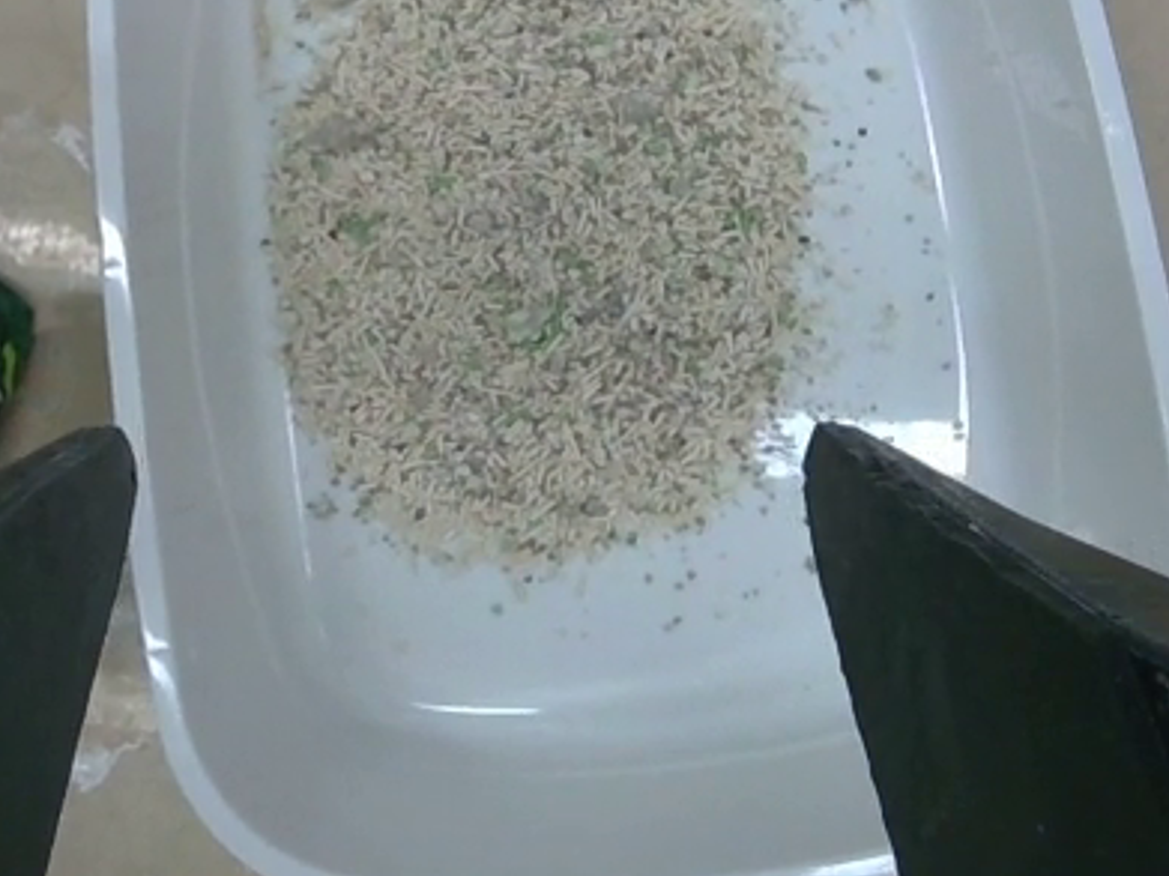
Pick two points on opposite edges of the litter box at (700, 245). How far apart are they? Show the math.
Real size ≈ 27.7 cm
Endpoints: (113, 346), (1141, 170)
Size in the image = √((1141 − 113)² + (346 − 170)²) = 1043 px
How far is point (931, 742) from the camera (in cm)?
10.9
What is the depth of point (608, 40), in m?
0.396
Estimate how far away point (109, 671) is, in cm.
38.9
